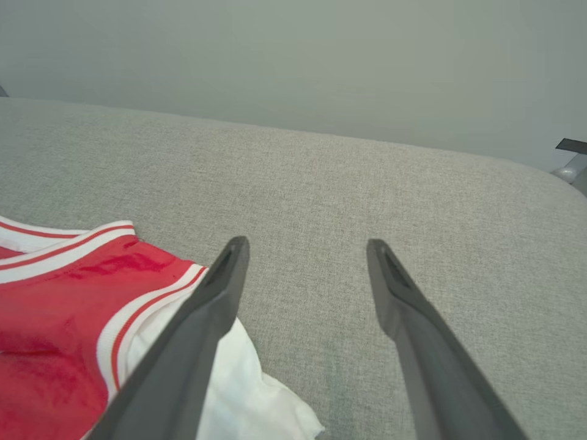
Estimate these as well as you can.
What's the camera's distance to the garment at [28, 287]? approximately 18.8 cm
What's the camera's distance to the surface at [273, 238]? approximately 23.4 cm
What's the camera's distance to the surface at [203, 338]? approximately 7.2 cm
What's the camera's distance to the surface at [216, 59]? approximately 47.4 cm
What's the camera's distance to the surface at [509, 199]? approximately 27.5 cm
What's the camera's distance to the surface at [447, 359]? approximately 6.5 cm
